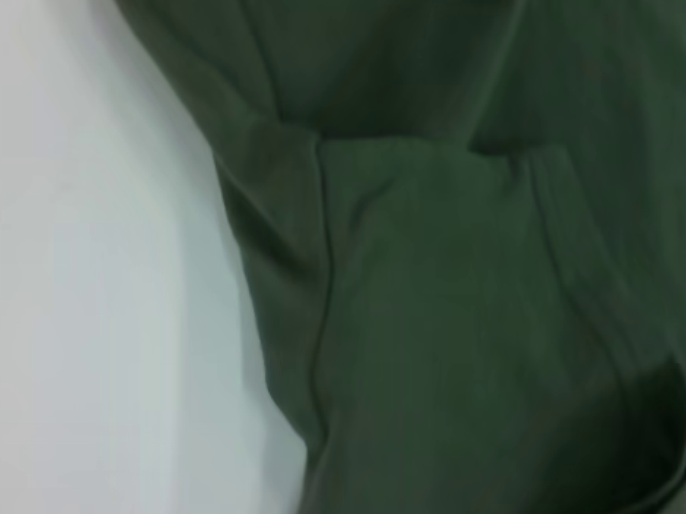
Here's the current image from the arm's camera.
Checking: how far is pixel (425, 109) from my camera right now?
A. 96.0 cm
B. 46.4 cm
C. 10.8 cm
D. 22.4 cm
D.
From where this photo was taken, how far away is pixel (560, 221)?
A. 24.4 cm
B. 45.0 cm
A.
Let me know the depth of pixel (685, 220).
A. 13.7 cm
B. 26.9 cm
B.
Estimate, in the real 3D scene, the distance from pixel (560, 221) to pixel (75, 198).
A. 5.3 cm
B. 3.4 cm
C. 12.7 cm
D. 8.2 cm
C.
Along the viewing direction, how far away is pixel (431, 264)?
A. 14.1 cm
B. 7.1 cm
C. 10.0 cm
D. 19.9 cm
D.
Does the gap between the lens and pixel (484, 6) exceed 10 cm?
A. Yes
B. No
A.
